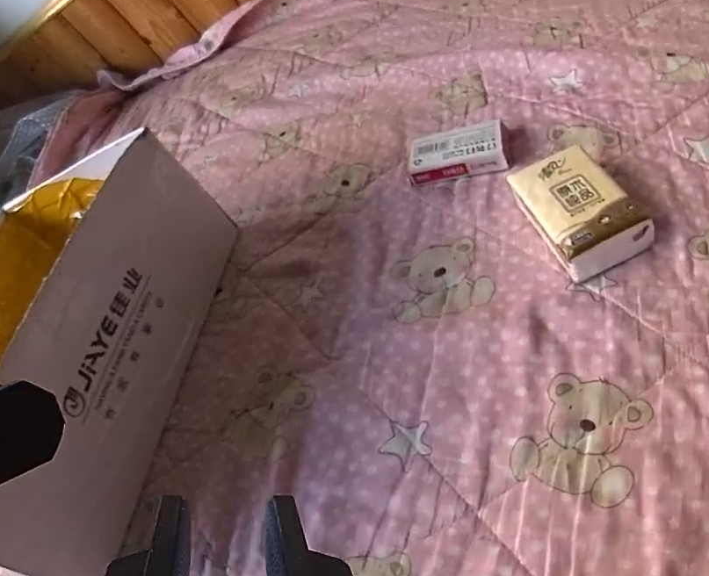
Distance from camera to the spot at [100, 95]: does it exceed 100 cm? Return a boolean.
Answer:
false
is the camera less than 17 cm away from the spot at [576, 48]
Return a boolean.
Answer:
false
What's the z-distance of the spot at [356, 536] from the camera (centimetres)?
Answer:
Somewhere near 23.7 cm.
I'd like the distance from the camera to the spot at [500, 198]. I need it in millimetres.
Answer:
The camera is 332 mm from the spot at [500, 198].
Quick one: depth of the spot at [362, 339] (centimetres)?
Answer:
Looks like 31.3 cm.
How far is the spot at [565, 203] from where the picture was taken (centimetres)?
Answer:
The depth is 27.5 cm.
